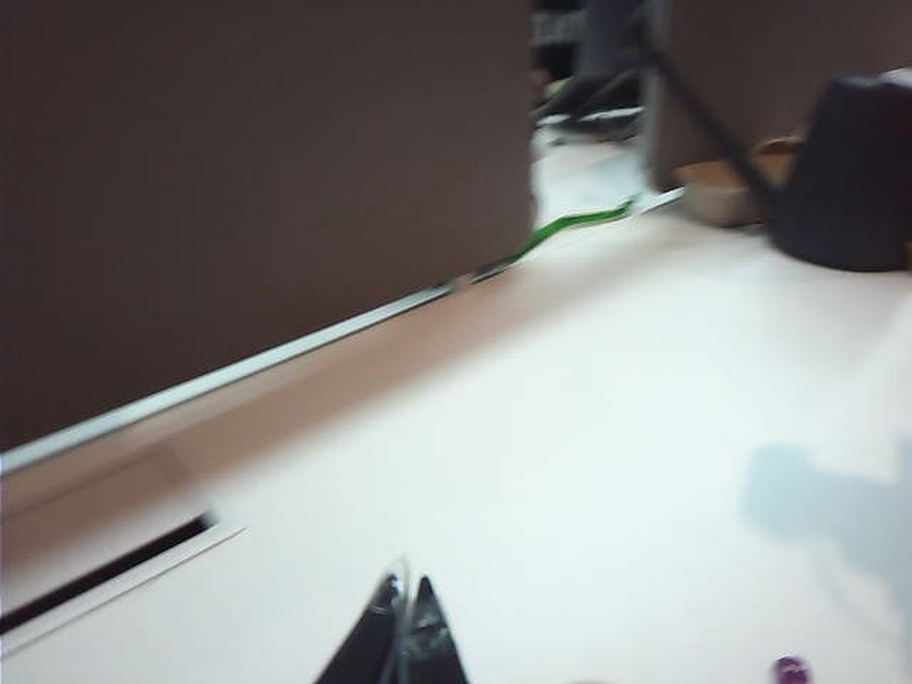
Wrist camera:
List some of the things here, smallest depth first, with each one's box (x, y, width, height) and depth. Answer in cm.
black watering can: [636, 19, 276, 253]; 63.7 cm
green cord: [504, 195, 133, 69]; 76.0 cm

